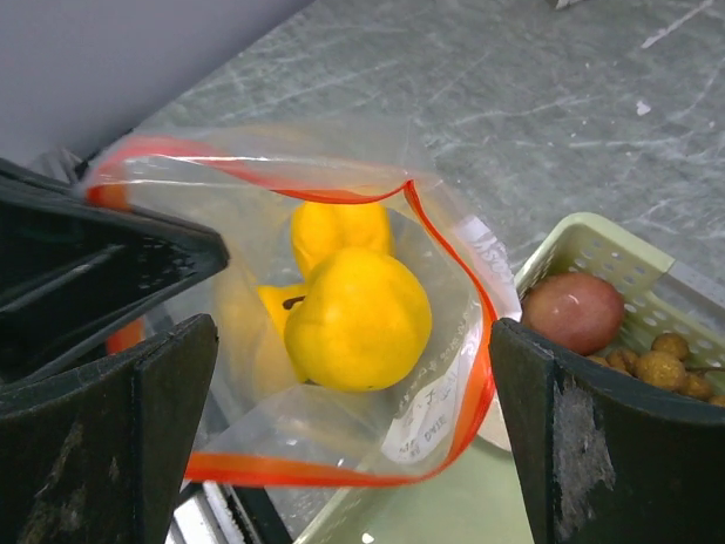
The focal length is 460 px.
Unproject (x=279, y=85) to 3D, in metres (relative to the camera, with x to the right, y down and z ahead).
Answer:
(-0.084, -0.191, 0.469)

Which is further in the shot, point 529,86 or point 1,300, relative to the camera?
point 529,86

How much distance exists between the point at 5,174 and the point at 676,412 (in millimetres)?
181

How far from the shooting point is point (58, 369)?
5.84 inches

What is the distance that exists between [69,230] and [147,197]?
0.085ft

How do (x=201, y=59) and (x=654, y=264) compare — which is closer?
(x=654, y=264)

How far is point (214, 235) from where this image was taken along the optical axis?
0.567 ft

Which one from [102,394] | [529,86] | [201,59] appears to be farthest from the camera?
[201,59]

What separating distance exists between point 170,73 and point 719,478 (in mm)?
568

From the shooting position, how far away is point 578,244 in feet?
0.952

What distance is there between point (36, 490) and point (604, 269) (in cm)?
30.2

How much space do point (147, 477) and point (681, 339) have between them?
0.999 feet

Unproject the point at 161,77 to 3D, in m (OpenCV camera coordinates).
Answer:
(-0.219, -0.212, 0.501)

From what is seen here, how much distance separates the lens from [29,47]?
1.354 feet

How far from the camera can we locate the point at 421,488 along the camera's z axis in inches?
12.68

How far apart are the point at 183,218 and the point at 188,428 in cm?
8.1

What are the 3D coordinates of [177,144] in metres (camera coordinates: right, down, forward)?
(-0.062, -0.043, 0.154)

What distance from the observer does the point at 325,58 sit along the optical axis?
1.537 feet

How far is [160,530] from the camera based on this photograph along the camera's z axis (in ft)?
0.319

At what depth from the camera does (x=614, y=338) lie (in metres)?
0.312

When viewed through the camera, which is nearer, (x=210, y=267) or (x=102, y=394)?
(x=102, y=394)

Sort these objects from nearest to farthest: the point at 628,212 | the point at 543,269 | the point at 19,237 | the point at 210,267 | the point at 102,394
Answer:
the point at 102,394
the point at 19,237
the point at 210,267
the point at 543,269
the point at 628,212

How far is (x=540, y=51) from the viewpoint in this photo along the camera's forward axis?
0.421m
